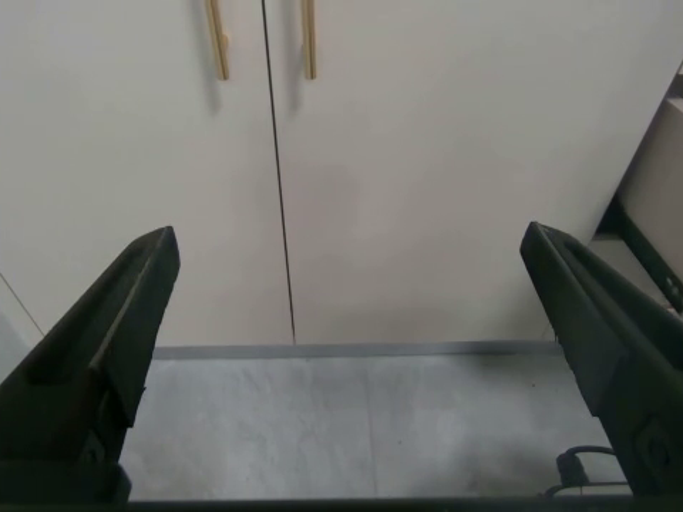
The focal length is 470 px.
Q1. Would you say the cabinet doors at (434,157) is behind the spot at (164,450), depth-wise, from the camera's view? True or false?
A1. False

